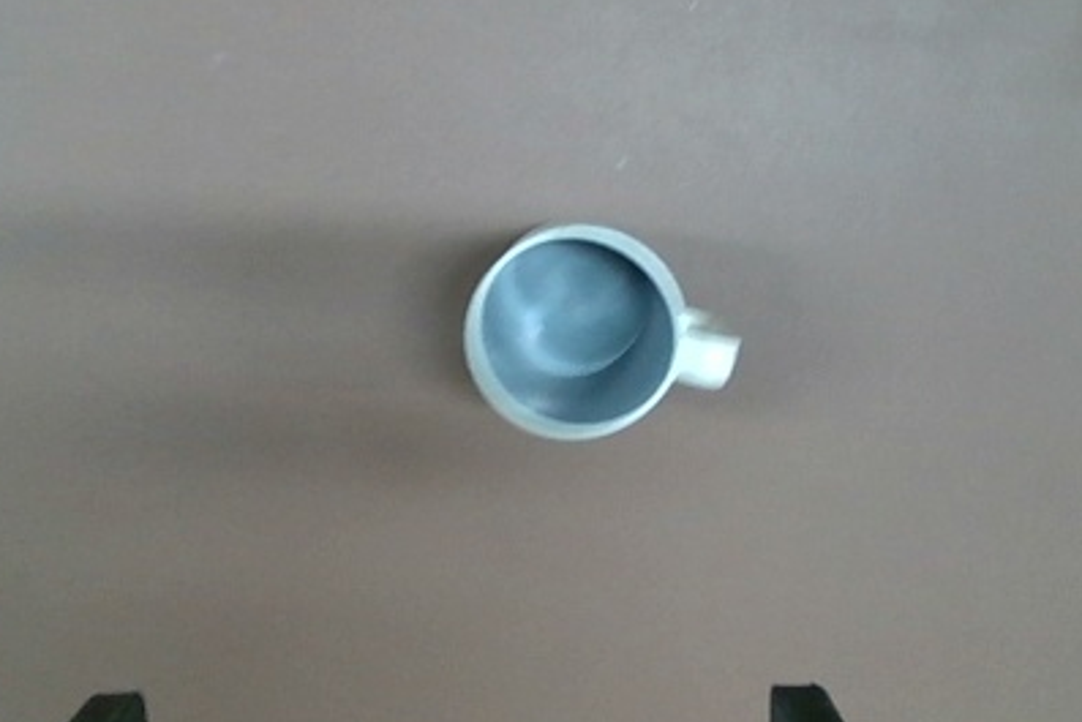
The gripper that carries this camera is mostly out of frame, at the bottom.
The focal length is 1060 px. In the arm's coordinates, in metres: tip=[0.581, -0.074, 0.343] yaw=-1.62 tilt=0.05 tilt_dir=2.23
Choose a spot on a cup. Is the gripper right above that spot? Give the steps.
Cup: pixel (584, 331)
Where the gripper would land: (529, 341)
Offset right in the picture: about 0.026 m
Offset up in the picture: about 0.004 m
Picture right, in the arm's axes = (cos(yaw), sin(yaw)) = (cos(-1.62), sin(-1.62)) = (-0.049, -0.999)
Picture up, in the arm's axes = (-sin(yaw), cos(yaw)) = (0.999, -0.049)
Move = offset right * picture right + offset up * picture up = 0.026 * (-0.049, -0.999) + 0.004 * (0.999, -0.049) = (0.003, -0.026) m
New position = tip + move = (0.581, -0.074) + (0.003, -0.026) = (0.584, -0.100) m
Distance to move = sqrt(0.003^2 + (-0.026)^2) = 0.026 m
Lined up (within 0.02 m)? 0.026 >= 0.02, so no
